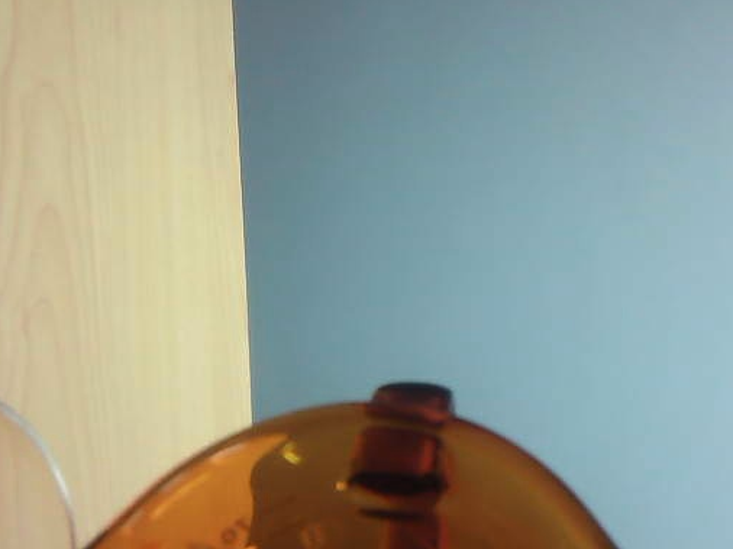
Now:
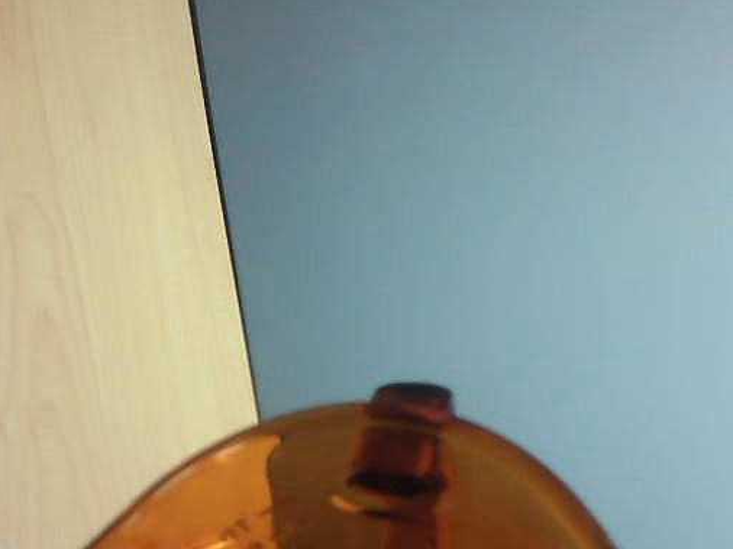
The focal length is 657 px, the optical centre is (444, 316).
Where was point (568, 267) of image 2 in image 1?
[586, 240]
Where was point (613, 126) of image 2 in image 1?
[654, 103]
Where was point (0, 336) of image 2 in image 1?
[3, 223]
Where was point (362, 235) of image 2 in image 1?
[381, 177]
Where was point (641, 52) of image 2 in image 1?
[695, 30]
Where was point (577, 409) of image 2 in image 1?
[572, 383]
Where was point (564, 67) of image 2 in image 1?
[614, 33]
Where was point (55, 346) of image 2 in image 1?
[58, 243]
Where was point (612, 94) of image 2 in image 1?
[658, 69]
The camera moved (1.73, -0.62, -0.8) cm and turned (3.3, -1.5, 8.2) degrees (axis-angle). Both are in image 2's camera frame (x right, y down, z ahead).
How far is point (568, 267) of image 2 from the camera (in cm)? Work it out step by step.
Same point in image 1: (586, 240)
Lens distortion: small
Without the rotation = (586, 240) rotated by (-3.3, 1.5, -8.2) degrees = (594, 257)
Disparity in x = 594 − 568 = 26 px
Pixels from centre = 594 − 444 = 150 px
Depth = (focal length × move right − pixels from centre × move ahead) / disparity = (657 × 1.73 − 150 × (-0.8)) / 26 = (1136.61 − (-120)) / 26 = 1256.61 / 26 = 48.3 cm
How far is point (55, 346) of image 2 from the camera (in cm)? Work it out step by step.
Same point in image 1: (58, 243)
Lens distortion: small
Without the rotation = (58, 243) rotated by (-3.3, 1.5, -8.2) degrees = (78, 335)
Disparity in x = 78 − 55 = 23 px
Pixels from centre = 78 − 444 = -366 px
Depth = (focal length × move right − pixels from centre × move ahead) / disparity = (657 × 1.73 − (-366) × (-0.8)) / 23 = (1136.61 − 292.8) / 23 = 843.81 / 23 = 36.7 cm
